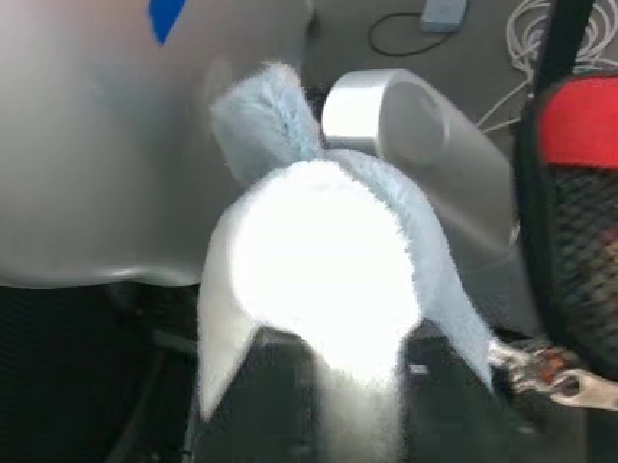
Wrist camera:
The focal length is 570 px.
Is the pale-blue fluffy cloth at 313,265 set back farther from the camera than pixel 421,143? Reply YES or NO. NO
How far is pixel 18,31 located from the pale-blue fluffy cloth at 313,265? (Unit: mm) approx. 69 millimetres
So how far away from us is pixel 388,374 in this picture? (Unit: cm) approx. 7.9 centimetres
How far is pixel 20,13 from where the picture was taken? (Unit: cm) approx. 10.1 centimetres
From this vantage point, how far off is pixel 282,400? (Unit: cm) approx. 7.1 centimetres
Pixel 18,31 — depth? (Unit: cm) approx. 10.1 centimetres
